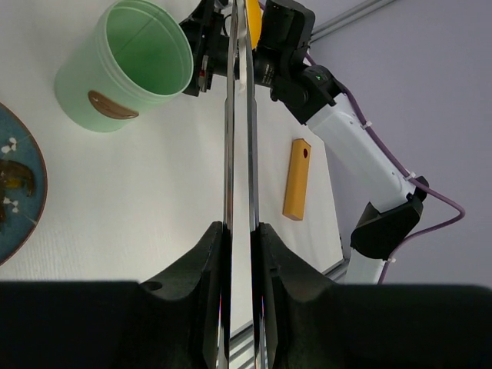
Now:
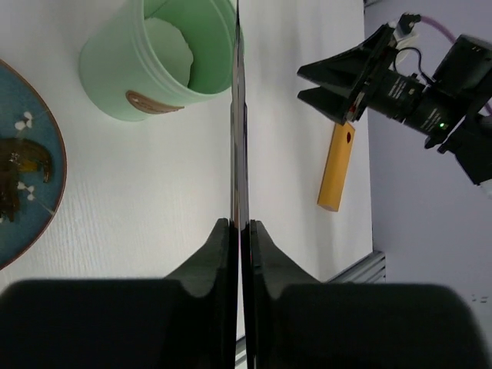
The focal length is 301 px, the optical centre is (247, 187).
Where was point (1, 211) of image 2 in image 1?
out of view
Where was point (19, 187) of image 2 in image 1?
[5, 201]
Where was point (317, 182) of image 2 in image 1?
[281, 194]
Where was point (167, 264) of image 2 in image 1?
[144, 271]
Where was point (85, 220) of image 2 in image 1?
[65, 231]
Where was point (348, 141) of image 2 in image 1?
[305, 156]
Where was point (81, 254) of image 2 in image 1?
[62, 262]
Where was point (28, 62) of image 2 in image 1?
[12, 97]
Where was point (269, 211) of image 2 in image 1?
[236, 221]
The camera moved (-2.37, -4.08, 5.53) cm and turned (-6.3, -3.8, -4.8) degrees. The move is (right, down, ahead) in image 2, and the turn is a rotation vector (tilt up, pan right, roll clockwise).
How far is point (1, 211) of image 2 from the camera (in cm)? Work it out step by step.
Same point in image 1: out of view, so can't triangulate
Estimated depth: about 26.7 cm
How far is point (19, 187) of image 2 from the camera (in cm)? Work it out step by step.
Same point in image 1: (5, 201)
Lens distortion: small
With the camera's turn undone = (5, 201) rotated by (6.3, 3.8, 4.8) degrees = (36, 149)
Disparity in y = 149 - 187 = -38 px
Pixels from centre = 149 - 187 = -38 px
Depth = (focal length * move down - pixels from centre * move ahead) / disparity = (301 * (-4.08) - (-38) * 5.53) / (-38) = (-1228.08 - (-210.14)) / (-38) = -1017.94 / (-38) = 26.8 cm
